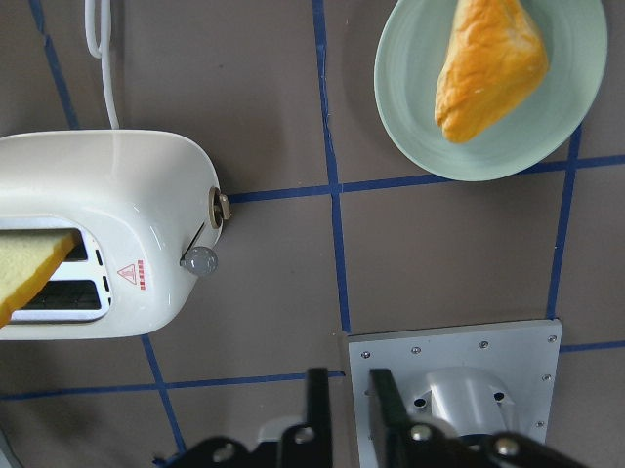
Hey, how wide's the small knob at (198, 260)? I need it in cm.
around 2.4 centimetres

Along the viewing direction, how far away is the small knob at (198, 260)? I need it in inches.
around 13.0 inches

